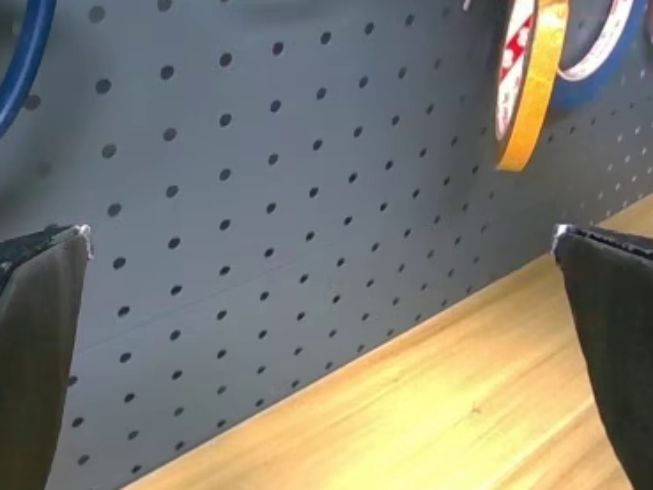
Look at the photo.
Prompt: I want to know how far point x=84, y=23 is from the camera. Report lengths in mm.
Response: 205 millimeters

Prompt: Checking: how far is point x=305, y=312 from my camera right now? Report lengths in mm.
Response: 362 millimeters

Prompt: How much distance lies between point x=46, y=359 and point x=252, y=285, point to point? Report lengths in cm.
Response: 23.8 centimeters

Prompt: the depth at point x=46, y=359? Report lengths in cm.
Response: 8.6 centimeters

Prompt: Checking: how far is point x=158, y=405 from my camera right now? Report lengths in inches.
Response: 12.7 inches

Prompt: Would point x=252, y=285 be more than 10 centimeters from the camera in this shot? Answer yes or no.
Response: Yes

